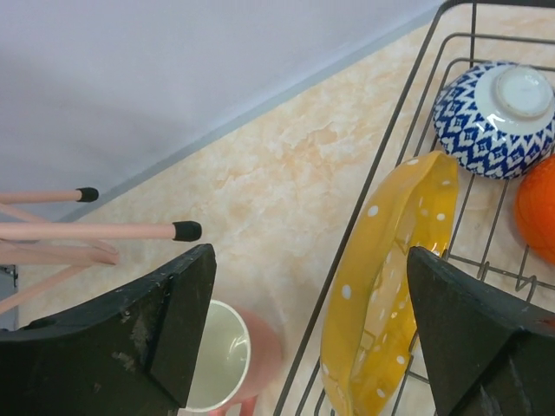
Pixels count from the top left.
(1) How far does the camera sit from the patterned bowl located at <499, 107>?
(A) 40.0 in (B) 11.8 in (C) 6.4 in (D) 21.7 in
Solution: B
(2) Guess how far the surface at <184, 204> is from the lens.
(A) 10.5 in (B) 19.3 in (C) 5.7 in (D) 35.5 in
Solution: B
(3) How far is the surface at <537, 319> from me, looking through this camera?
(A) 0.6 in (B) 2.9 in (C) 1.4 in
Solution: B
(4) Estimate how far from the lens the surface at <379, 212> is.
(A) 16.3 in (B) 35.6 in (C) 7.5 in
Solution: C
